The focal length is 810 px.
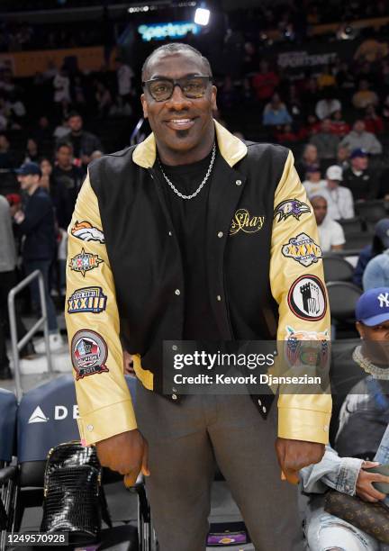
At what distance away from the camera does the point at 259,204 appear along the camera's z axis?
2119 millimetres

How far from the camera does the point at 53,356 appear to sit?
646 cm

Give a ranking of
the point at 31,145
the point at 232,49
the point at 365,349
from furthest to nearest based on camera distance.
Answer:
the point at 232,49
the point at 31,145
the point at 365,349

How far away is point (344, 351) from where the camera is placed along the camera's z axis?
12.7ft

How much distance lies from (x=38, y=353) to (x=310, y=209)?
493 centimetres

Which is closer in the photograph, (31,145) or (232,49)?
(31,145)

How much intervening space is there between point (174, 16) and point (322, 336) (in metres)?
17.9

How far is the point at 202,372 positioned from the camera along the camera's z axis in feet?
7.06

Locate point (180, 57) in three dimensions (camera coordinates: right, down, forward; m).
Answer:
(-0.04, -0.56, 2.08)

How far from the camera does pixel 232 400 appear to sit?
6.88ft

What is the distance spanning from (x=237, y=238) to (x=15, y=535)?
62.7 inches

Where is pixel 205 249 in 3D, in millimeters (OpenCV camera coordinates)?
(29, -66, 2102)

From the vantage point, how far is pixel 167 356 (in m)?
2.13

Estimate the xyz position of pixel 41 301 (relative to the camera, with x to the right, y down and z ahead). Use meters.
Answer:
(-1.16, 0.19, 6.17)

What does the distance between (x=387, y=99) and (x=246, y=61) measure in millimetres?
3813

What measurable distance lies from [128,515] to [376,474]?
153cm

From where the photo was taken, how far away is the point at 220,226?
6.86 ft

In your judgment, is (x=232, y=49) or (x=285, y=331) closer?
(x=285, y=331)

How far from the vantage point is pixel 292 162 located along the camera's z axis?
2182 mm

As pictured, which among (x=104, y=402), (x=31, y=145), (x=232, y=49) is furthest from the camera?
(x=232, y=49)

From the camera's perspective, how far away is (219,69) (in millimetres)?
17438

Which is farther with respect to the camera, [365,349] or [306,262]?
[365,349]

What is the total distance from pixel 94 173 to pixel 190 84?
347 mm
